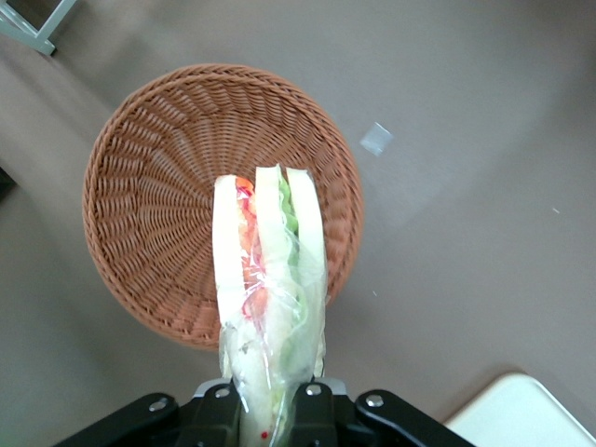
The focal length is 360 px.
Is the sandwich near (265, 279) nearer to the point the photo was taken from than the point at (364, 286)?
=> yes
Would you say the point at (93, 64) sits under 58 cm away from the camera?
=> yes
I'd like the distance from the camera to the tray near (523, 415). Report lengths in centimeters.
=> 42.3
